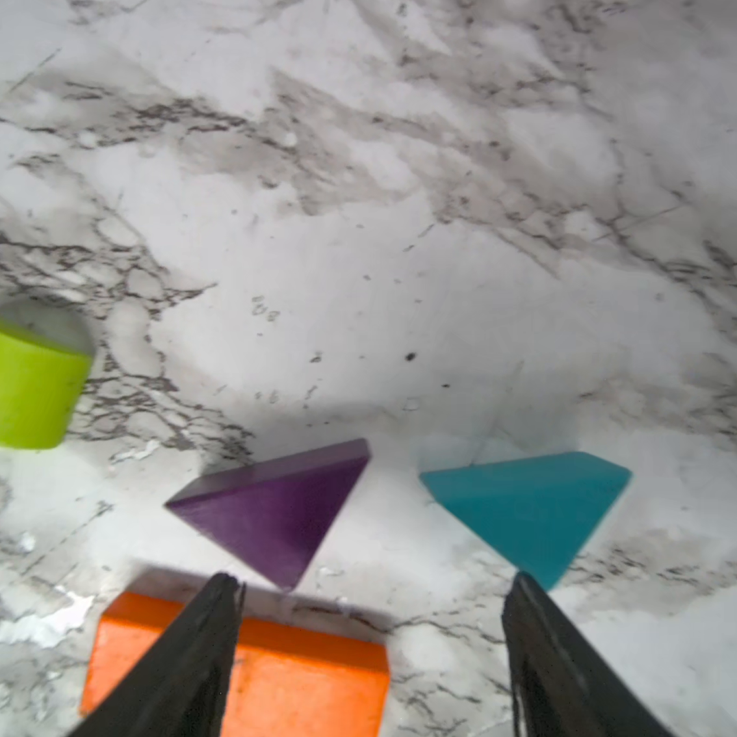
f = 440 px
Viewing this photo the right way up, on which side of the teal triangle at (533,504) does the lime-green stub appear: right or left? Return JSON.
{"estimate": "left"}
Is it wrong to say that the lime-green stub sits right of the short orange block at (308,688) from the camera's point of view? Return JSON.
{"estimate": "yes"}
Which way, right or left in the camera view, would the teal triangle at (533,504) need to slide to close the horizontal gap with the purple triangle at (265,509)? Return JSON.
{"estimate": "left"}
